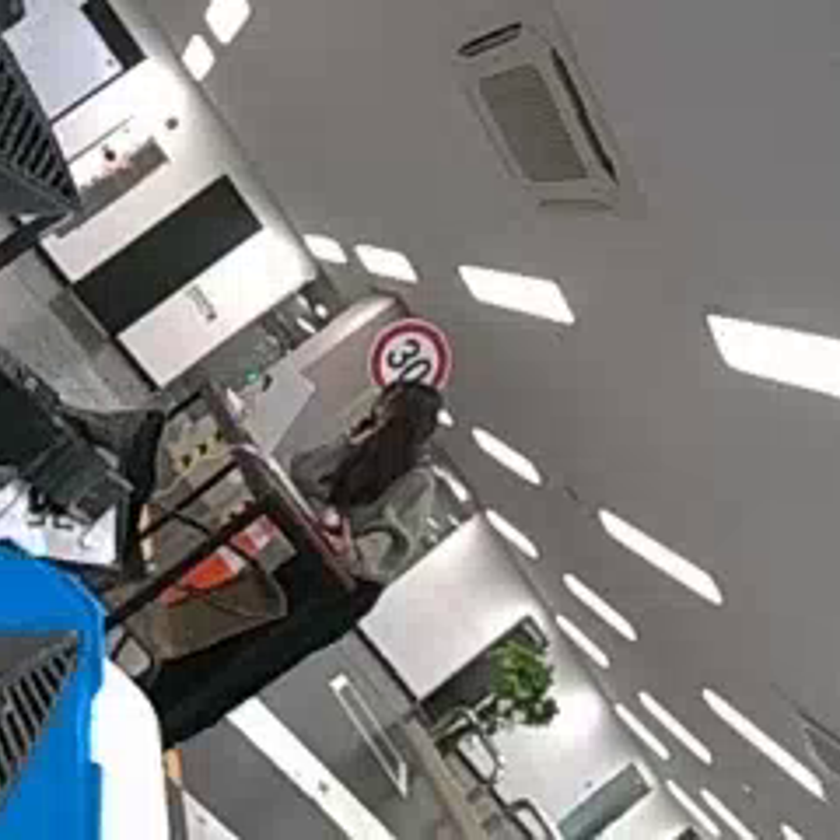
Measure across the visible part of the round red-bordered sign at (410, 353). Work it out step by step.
Real span ≈ 38.7 cm
Edges: (372, 353), (449, 353)
Span in the image = 449 - 372 = 77 px
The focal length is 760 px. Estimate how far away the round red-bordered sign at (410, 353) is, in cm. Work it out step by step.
Distance from the camera = focal length × real span / span in the image = 760 × 38.7 / 77 = 382.0 cm
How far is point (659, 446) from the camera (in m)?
4.078
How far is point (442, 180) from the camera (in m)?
4.221
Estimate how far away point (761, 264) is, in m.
2.625
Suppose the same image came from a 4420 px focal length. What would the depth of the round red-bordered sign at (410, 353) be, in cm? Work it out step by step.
Distance from the camera = focal length × real span / span in the image = 4420 × 38.7 / 77 = 2221.5 cm
